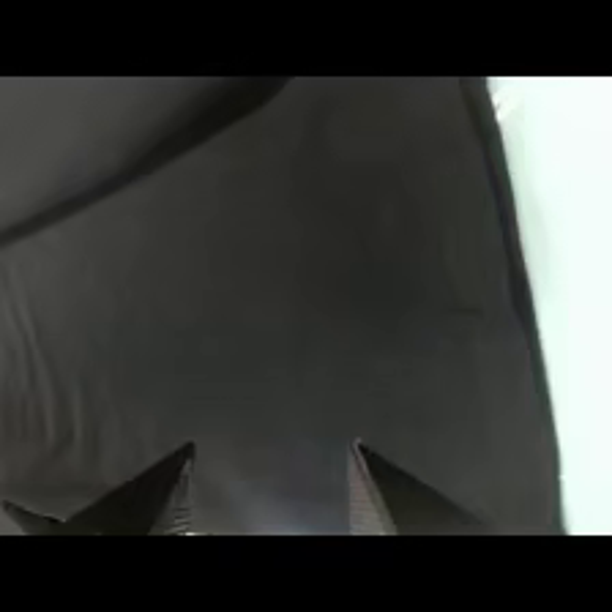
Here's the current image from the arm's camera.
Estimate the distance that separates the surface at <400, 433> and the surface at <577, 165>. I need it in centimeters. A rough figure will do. roughly 11 centimeters
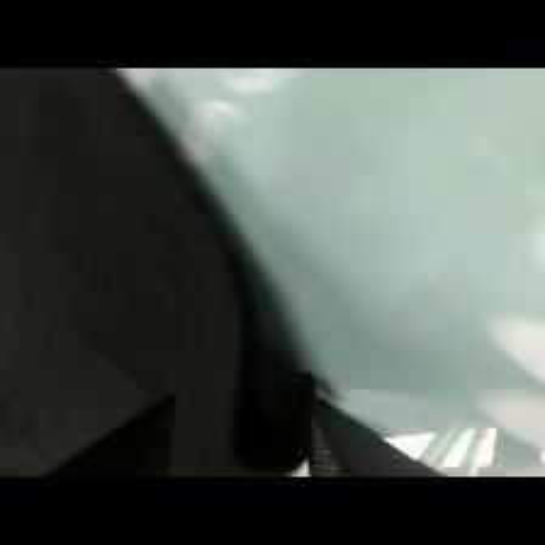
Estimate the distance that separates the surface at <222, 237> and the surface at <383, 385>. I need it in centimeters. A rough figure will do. roughly 6 centimeters
